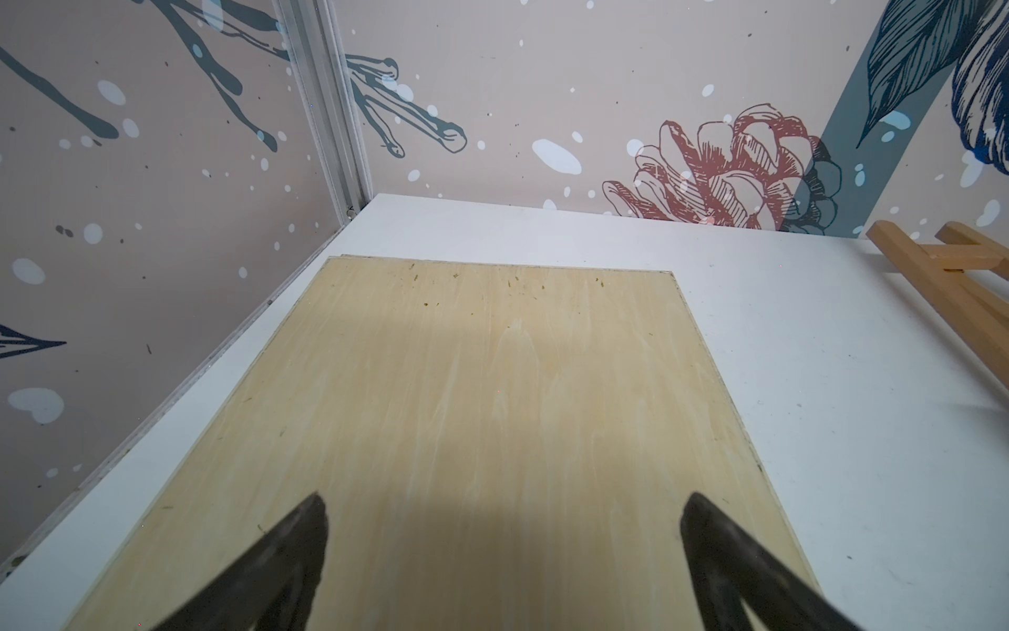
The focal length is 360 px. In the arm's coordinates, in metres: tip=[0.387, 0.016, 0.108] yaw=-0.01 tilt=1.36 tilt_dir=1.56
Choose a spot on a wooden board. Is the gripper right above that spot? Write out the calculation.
Wooden board: at (502, 415)
Where the gripper would land: (499, 601)
Gap right in the image ≈ 0.001 m
Gap up in the image ≈ 0.082 m
Image right, in the arm's axes = (cos(yaw), sin(yaw)) = (cos(-0.01), sin(-0.01)) = (1.000, -0.010)
Image up, in the arm's axes = (-sin(yaw), cos(yaw)) = (0.010, 1.000)
Move = gap right × image right + gap up × image up = 0.001 × (1.000, -0.010) + 0.082 × (0.010, 1.000) = (0.002, 0.082) m
Target = tip + move = (0.387, 0.016) + (0.002, 0.082) = (0.389, 0.098) m
Length of the move = √(0.002² + 0.082²) = 0.082 m
Lined up (within 0.02 m)? 0.082 ≥ 0.02, so no
